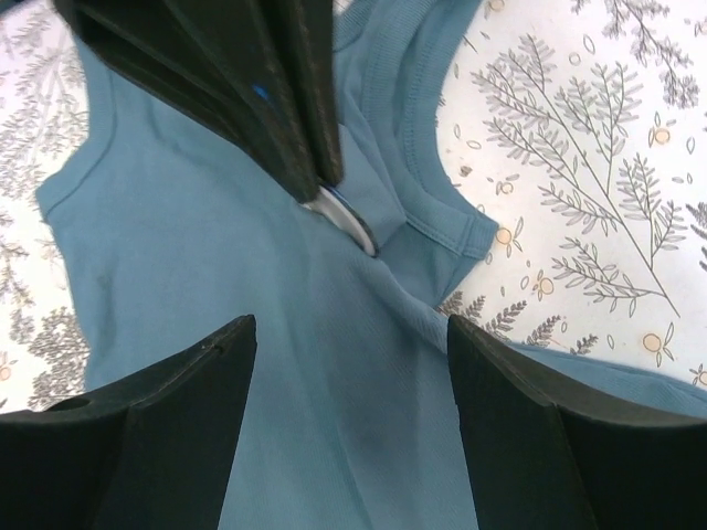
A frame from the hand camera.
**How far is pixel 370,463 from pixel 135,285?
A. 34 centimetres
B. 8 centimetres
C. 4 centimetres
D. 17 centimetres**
D

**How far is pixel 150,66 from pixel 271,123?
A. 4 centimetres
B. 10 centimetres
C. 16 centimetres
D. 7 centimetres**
A

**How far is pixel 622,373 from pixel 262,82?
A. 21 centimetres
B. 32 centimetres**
A

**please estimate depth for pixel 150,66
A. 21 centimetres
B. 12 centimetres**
B

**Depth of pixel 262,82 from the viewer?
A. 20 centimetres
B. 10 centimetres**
B

